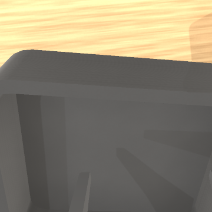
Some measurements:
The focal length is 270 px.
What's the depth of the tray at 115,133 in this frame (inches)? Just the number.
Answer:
6.8
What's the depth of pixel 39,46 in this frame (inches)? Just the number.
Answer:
5.9
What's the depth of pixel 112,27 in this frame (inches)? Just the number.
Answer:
5.6
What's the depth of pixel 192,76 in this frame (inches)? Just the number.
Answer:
5.2
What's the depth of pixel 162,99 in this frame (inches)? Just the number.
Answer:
4.7
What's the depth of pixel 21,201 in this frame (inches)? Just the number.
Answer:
7.2
